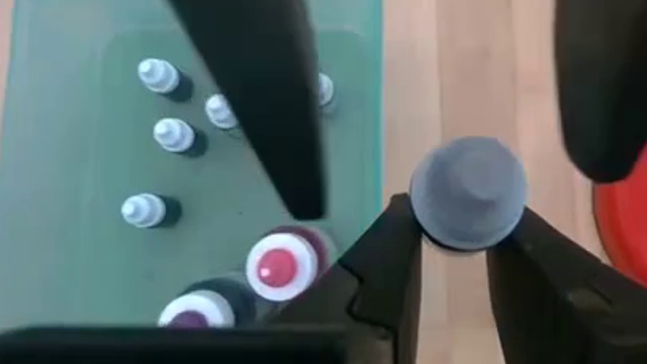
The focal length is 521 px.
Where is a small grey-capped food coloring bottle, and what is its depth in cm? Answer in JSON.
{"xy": [470, 193], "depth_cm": 7.5}
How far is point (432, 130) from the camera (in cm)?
32.2
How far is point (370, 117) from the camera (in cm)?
32.3
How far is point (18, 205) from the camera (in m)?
0.307
